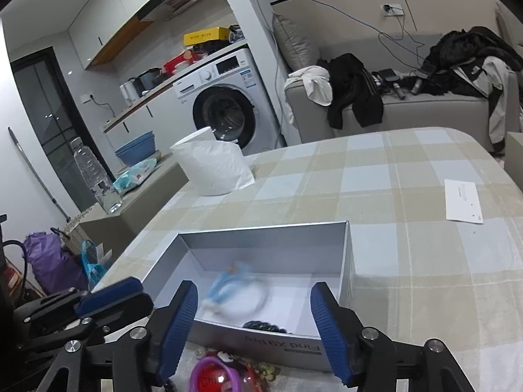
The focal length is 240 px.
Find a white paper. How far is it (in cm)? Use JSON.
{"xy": [216, 167], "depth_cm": 44.7}
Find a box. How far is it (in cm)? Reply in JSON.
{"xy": [214, 33], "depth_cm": 115.4}
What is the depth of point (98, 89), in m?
1.82
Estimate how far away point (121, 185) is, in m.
0.59
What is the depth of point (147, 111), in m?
1.67
